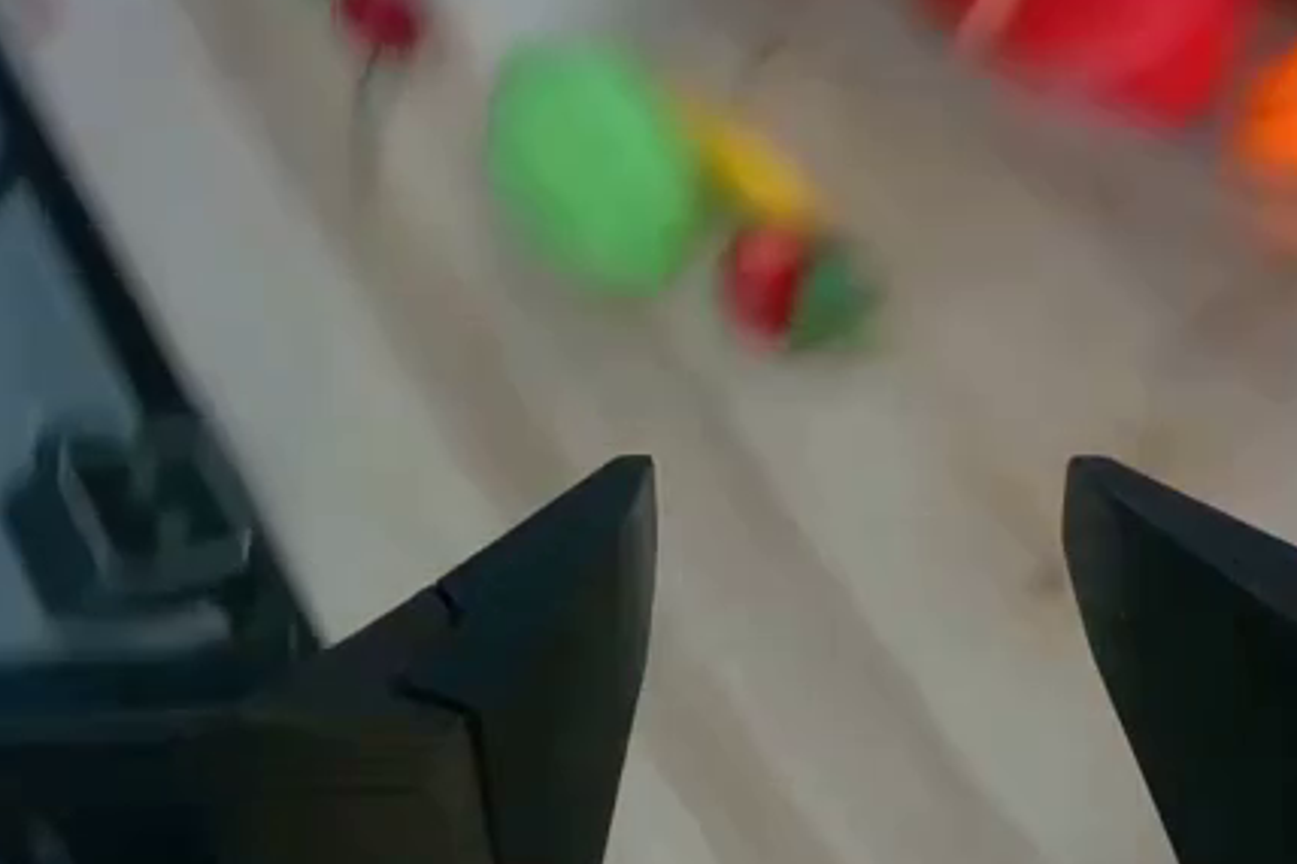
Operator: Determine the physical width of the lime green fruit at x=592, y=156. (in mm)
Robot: 51 mm
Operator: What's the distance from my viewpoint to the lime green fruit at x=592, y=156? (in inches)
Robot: 9.1 in
